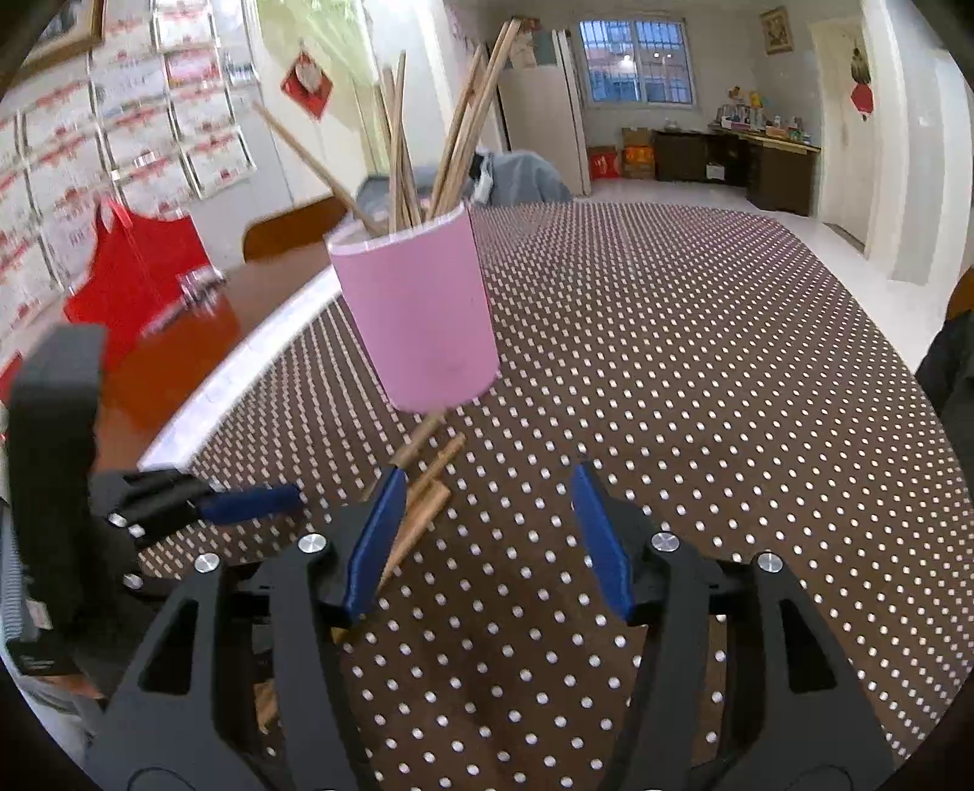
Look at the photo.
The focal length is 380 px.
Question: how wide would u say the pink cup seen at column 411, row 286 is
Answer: About 7.6 cm.

